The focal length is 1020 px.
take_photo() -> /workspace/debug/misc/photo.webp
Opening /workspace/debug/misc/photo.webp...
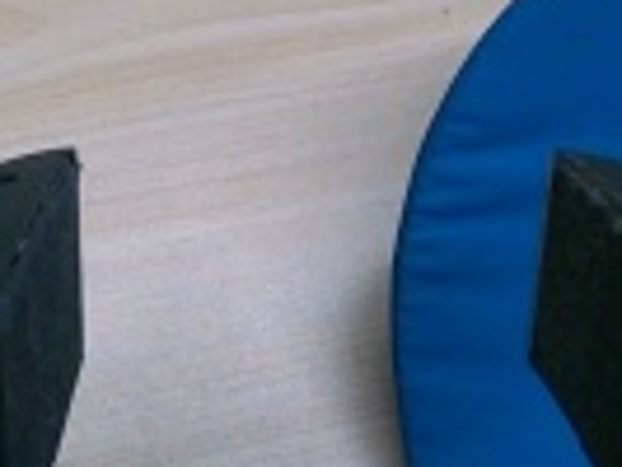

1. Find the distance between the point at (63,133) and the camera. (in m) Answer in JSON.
{"estimate_m": 0.18}
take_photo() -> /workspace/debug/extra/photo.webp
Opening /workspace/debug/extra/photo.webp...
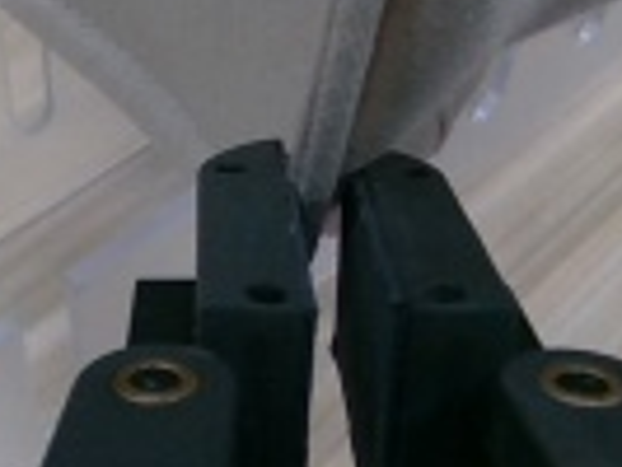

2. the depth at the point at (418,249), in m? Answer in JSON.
{"estimate_m": 0.09}
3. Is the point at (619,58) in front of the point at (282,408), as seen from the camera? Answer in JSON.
{"estimate": false}
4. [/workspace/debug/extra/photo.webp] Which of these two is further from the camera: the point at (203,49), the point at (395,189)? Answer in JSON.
{"estimate": "point at (203,49)"}
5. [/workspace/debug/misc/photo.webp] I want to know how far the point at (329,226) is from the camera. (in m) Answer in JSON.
{"estimate_m": 0.17}
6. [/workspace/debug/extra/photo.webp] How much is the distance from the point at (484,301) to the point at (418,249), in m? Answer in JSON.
{"estimate_m": 0.01}
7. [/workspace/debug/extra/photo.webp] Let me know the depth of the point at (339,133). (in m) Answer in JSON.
{"estimate_m": 0.11}
